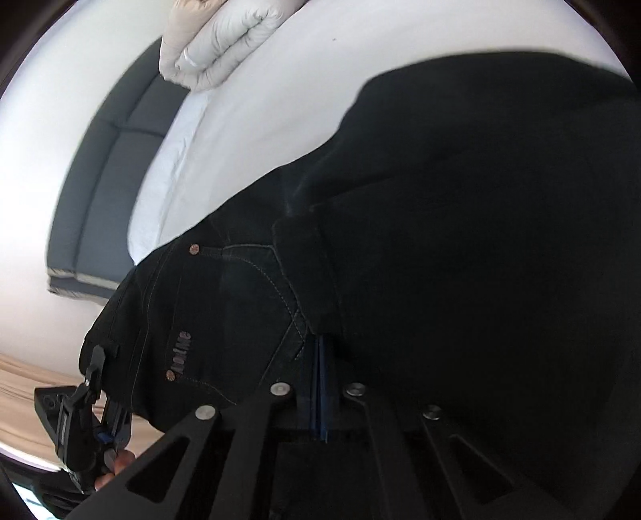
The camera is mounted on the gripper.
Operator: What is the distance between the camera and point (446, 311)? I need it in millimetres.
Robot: about 95 millimetres
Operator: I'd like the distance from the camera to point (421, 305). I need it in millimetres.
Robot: about 102 millimetres
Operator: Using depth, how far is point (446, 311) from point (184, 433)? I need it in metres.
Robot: about 0.107 metres
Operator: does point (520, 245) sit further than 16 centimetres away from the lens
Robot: no
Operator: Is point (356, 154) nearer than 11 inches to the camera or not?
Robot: yes
